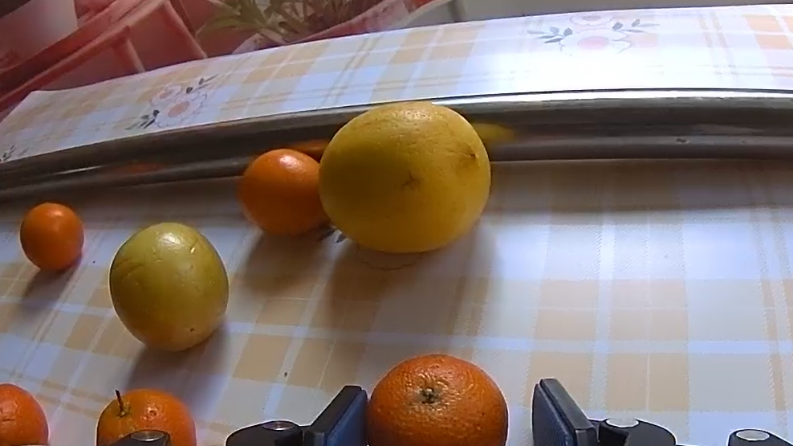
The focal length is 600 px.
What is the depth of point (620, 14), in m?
0.335
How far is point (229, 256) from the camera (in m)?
0.249
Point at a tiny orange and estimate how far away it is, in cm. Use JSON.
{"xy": [52, 236], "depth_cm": 25.9}
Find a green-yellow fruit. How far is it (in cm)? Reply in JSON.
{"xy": [167, 284], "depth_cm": 19.3}
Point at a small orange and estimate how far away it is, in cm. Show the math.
Position in the image: (282, 190)
Edges: (272, 150), (288, 236)
Span in the image = √((288 − 272)² + (236 − 150)²) = 87 px
Real span ≈ 3.6 cm
Depth = focal length × real span ÷ span in the image = 600 × 3.6 ÷ 87 = 24.8 cm
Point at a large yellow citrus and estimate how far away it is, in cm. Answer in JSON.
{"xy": [404, 175], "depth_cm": 19.0}
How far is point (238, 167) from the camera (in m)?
0.273
